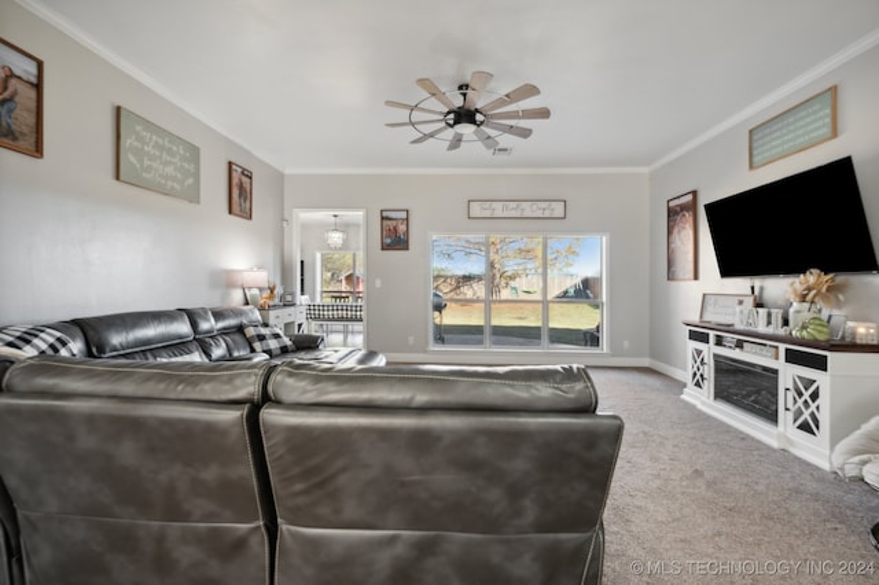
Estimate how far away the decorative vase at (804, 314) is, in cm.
286.2
